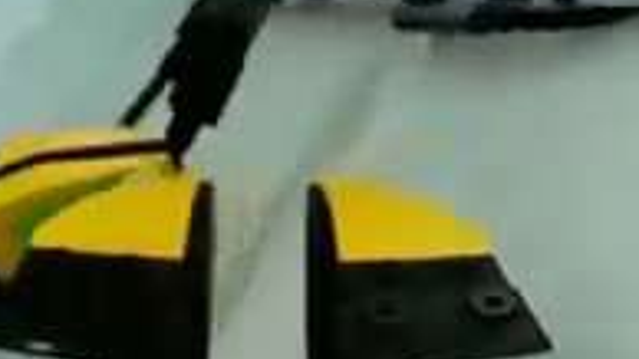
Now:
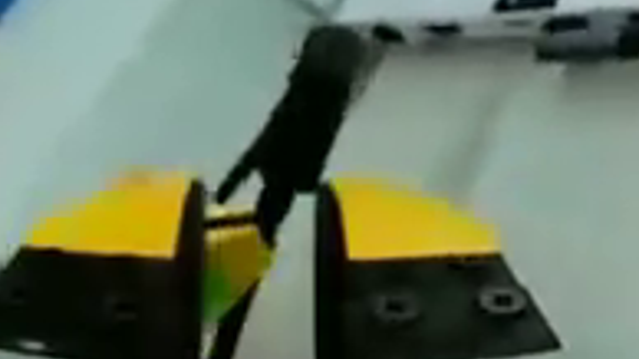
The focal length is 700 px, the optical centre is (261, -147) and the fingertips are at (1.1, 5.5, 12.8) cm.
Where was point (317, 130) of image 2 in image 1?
[216, 78]
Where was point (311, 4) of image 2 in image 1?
out of view
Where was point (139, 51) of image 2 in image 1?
[44, 13]
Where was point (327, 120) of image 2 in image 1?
[226, 70]
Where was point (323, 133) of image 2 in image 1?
[222, 82]
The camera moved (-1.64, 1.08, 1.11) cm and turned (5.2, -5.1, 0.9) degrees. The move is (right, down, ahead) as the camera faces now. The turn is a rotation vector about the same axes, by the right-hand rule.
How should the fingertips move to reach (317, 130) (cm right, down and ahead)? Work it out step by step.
In image 1: (216, 78)
Lens distortion: too large to triangulate
Estimated depth ≈ 13.5 cm
Right of the camera ≈ 1.1 cm
Down from the camera ≈ 5.7 cm
Offset = (right, down, depth) - fingertips = (1.1, 5.7, 13.5) - (1.1, 5.5, 12.8) = (0.0, 0.2, 0.7) cm
If I closed now, would that point be between the fingertips? maybe
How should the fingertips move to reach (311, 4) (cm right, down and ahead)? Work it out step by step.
In image 1: out of view, so can't triangulate
Estimated depth ≈ 22.3 cm
Right of the camera = (x - centre x) · depth / focal length = (311 - 261) · 22.3 / 700 = 1.6 cm
Down from the camera = (y - centre y) · depth / focal length = (4 - (-147)) · 22.3 / 700 = 4.8 cm
Offset = (right, down, depth) - fingertips = (1.6, 4.8, 22.3) - (1.1, 5.5, 12.8) = (0.5, -0.7, 9.5) cm
If I closed now, would that point be between the fingertips? no
